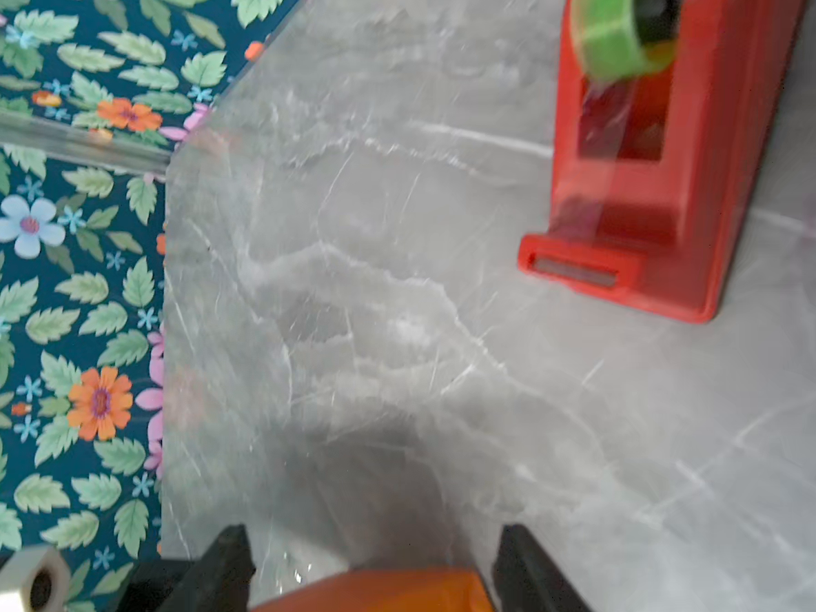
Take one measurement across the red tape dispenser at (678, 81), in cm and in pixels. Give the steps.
Physical size ≈ 7.6 cm
Edges: (561, 50), (775, 107)
Apparent size = √((775 - 561)² + (107 - 50)²) = 221 px
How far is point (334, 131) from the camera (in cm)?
39.4
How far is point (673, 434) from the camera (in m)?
0.192
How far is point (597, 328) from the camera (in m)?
0.218
